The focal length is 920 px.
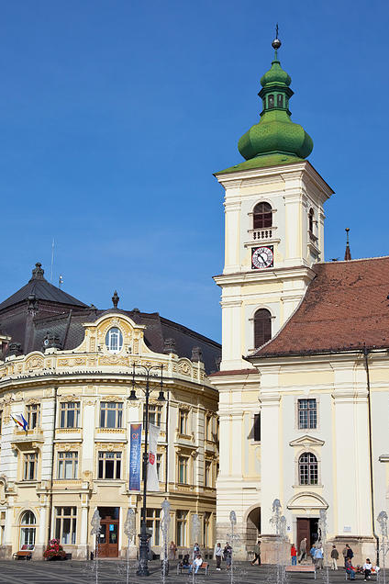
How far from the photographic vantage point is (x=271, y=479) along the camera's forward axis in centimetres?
4845

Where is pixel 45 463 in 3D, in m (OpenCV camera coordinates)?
(-9.87, 11.33, 60.69)

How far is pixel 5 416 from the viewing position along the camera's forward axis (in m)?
64.5

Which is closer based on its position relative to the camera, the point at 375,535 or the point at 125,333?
the point at 375,535

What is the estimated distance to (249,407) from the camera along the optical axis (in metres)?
54.6

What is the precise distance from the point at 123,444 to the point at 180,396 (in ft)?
19.5

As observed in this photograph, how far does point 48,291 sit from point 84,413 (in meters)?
14.9

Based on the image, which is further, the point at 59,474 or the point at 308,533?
the point at 59,474

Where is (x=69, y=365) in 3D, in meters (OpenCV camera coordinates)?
(-8.36, 4.87, 61.46)

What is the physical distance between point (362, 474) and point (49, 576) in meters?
16.9

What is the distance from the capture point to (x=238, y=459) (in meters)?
54.2

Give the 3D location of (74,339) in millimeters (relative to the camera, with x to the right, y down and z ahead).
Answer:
(-8244, 3255, 63427)

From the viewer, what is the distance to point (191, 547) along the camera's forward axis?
203ft

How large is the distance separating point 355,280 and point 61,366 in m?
20.7

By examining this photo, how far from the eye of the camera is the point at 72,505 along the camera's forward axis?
59302 mm

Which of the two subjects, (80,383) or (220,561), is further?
(80,383)

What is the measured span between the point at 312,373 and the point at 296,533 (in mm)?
8330

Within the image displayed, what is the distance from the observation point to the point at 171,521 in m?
60.9

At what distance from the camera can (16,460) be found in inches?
2467

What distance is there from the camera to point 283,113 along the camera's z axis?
61120 mm

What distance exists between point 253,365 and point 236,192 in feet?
41.5
